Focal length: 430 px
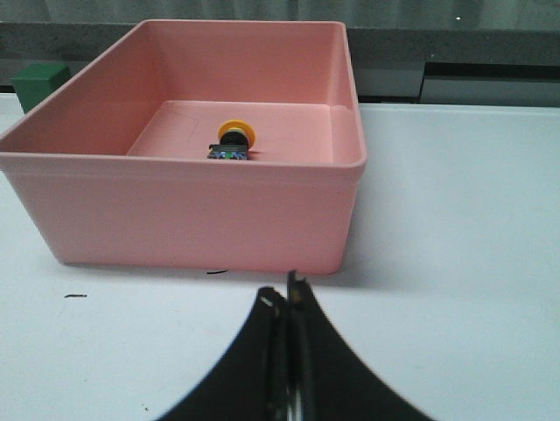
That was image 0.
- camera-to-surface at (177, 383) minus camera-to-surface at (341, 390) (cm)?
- Just about 18.6 cm.
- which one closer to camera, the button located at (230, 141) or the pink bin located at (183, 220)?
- Pretty sure it's the pink bin.
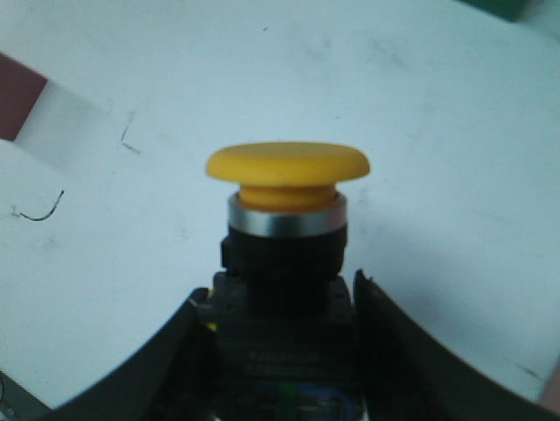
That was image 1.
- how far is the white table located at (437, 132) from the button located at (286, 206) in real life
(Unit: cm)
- Approximately 22.3 cm.
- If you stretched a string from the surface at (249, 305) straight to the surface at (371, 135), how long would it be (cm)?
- They're about 21.4 cm apart.
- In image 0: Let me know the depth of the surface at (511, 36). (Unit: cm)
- I'd say 50.0 cm.
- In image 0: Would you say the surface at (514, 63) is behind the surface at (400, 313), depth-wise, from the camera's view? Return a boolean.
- True
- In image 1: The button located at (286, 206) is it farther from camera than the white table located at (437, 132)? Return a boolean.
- False
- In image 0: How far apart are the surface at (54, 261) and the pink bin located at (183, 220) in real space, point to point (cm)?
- It comes to 12.2 cm.
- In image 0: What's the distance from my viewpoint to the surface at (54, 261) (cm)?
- The camera is 33.5 cm from the surface at (54, 261).
